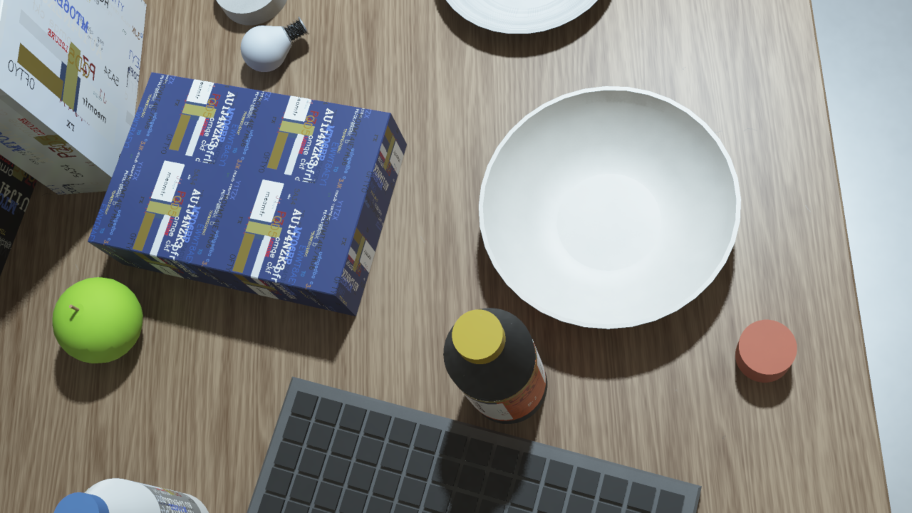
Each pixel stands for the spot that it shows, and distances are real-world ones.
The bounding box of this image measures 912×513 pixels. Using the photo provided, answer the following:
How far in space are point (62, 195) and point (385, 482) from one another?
374mm

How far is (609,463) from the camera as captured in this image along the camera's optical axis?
0.69 meters

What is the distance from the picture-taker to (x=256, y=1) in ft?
2.81

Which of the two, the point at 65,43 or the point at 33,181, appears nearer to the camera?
the point at 65,43

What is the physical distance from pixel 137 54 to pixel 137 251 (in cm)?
20.8

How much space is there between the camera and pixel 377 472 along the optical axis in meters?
0.72

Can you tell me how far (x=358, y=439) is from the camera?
2.392 feet

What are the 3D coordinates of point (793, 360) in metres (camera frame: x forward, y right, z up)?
(0.682, 0.225, -0.069)

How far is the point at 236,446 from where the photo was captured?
0.76 metres

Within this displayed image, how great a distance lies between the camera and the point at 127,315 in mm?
759

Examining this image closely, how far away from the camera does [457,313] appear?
0.76 metres

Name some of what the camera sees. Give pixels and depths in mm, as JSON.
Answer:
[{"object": "box", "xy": [252, 191], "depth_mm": 756}, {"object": "bowl", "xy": [609, 207], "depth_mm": 763}]

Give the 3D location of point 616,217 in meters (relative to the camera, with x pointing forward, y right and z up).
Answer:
(0.759, 0.119, 0.029)

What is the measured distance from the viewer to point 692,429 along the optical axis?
2.316 ft

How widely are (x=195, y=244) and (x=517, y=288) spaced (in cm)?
23.9

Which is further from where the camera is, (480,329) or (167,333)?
(167,333)

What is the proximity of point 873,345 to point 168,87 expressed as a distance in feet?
3.05

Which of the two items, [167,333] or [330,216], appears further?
[167,333]
